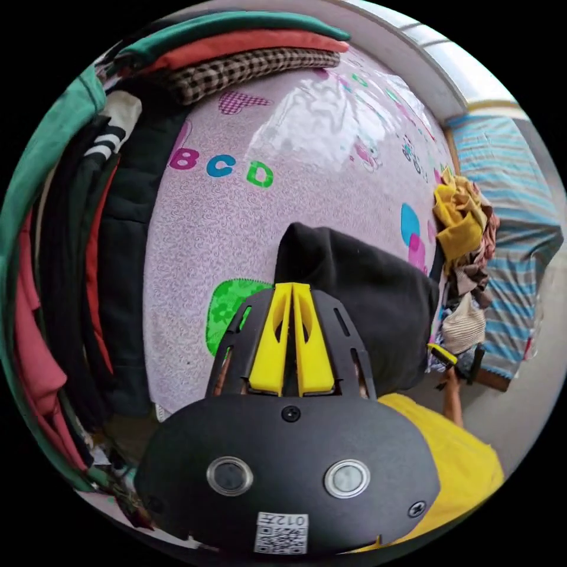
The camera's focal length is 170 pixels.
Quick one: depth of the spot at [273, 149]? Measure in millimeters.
195
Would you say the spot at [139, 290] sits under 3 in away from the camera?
No
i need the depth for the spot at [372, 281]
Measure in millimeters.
245
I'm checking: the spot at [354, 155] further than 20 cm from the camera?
Yes
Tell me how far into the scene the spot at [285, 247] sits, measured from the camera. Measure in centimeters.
21.1
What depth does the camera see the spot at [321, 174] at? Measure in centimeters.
23.7
